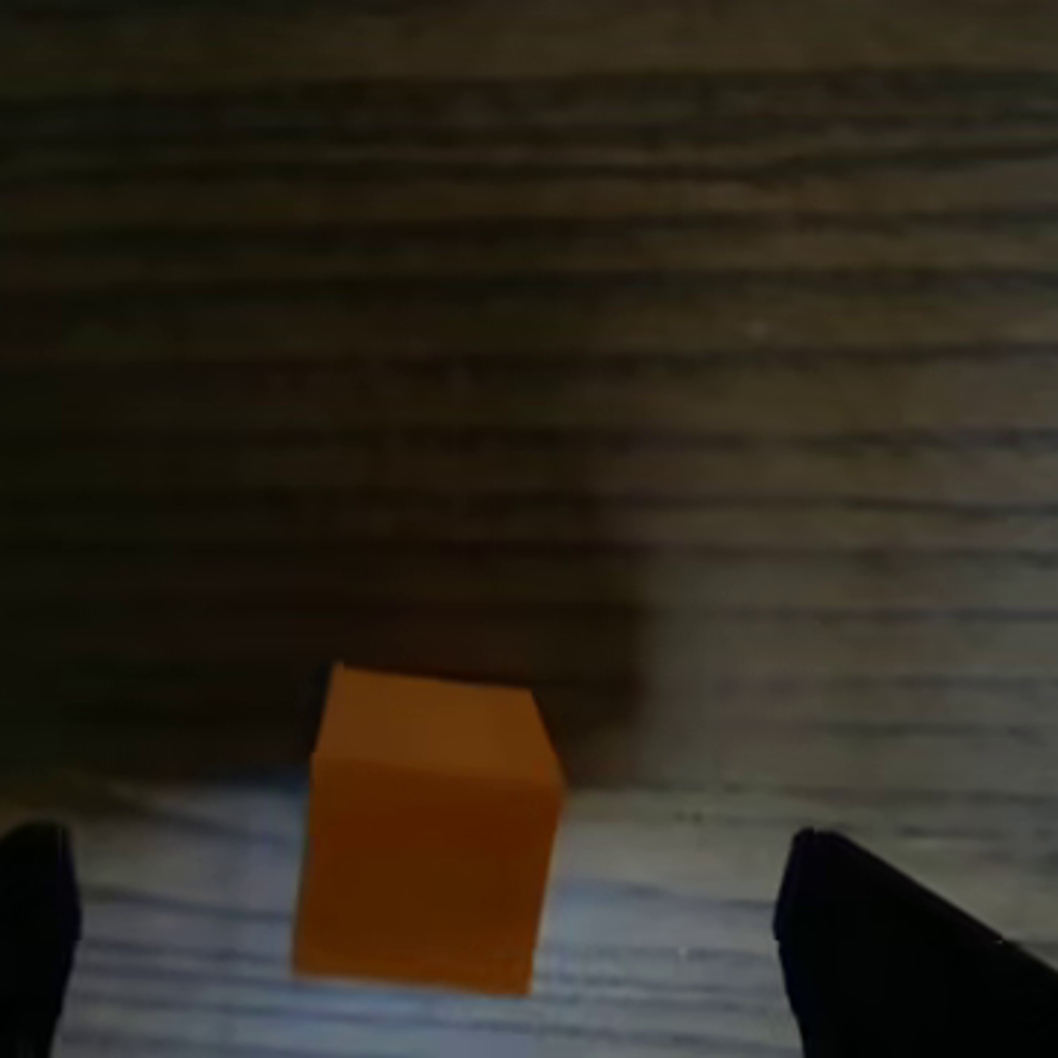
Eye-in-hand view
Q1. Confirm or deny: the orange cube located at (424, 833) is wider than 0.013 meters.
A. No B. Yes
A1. B

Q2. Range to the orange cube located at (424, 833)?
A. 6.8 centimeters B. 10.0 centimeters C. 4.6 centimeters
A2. B

